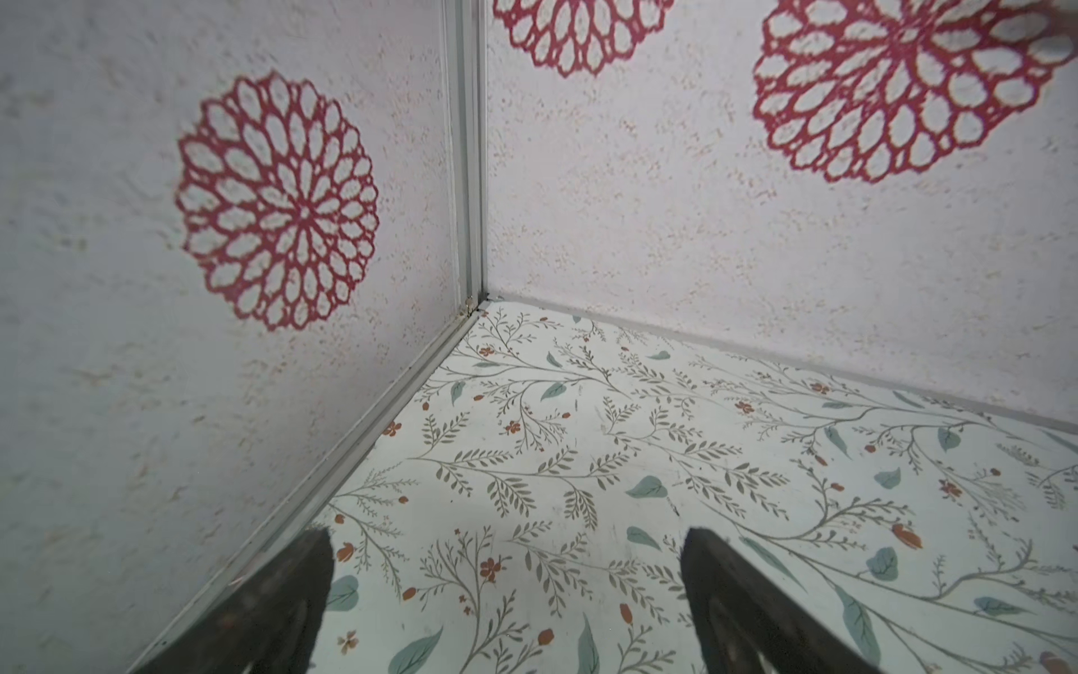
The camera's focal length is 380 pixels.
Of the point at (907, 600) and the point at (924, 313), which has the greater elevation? point at (924, 313)
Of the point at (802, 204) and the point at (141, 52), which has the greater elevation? point at (141, 52)
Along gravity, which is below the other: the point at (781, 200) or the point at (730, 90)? point at (781, 200)
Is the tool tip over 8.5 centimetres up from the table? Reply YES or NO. YES
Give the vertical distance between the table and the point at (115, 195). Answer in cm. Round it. 20
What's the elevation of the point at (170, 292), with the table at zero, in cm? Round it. 15
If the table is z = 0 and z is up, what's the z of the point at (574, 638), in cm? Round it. 0
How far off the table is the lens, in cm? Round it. 25
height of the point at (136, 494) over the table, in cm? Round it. 5
